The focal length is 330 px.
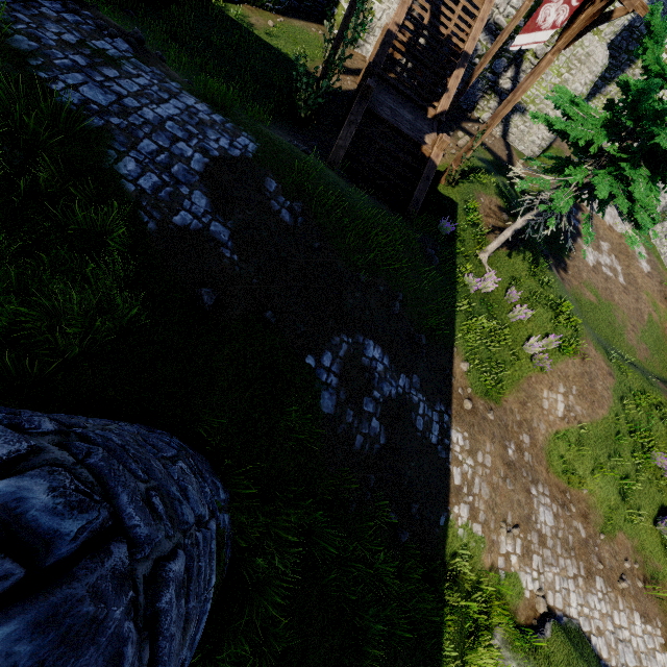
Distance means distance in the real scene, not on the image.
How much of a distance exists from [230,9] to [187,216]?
1533 cm

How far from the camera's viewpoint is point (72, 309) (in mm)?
4199

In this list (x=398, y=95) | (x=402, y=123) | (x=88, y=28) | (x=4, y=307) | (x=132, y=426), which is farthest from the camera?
(x=398, y=95)

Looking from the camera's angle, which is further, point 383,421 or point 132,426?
point 383,421

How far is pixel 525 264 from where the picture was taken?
48.4 feet

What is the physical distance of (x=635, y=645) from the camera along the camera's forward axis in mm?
9430

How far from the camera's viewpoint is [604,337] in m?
16.7

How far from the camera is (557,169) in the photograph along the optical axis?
11.3m

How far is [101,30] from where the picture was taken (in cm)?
634

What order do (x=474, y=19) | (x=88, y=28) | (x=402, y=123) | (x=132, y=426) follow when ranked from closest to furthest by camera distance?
(x=132, y=426) → (x=88, y=28) → (x=402, y=123) → (x=474, y=19)

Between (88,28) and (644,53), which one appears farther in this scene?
(644,53)

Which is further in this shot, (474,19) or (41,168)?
(474,19)

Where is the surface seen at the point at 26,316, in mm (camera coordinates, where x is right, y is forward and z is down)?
(-3404, 3699, -191)

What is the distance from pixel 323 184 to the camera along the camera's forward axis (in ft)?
26.3

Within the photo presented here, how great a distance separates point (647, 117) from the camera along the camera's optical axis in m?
8.32

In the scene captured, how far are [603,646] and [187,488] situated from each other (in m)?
12.6

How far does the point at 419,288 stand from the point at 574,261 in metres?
15.0

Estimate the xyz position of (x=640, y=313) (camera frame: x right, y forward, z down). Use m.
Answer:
(18.42, 20.02, -1.22)

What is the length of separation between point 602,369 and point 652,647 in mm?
8669

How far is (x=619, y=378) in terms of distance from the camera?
1375 centimetres

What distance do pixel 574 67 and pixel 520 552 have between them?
25.1 m

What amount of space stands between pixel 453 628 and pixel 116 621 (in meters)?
8.29

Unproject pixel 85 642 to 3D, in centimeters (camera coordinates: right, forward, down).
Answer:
(-83, 112, 103)
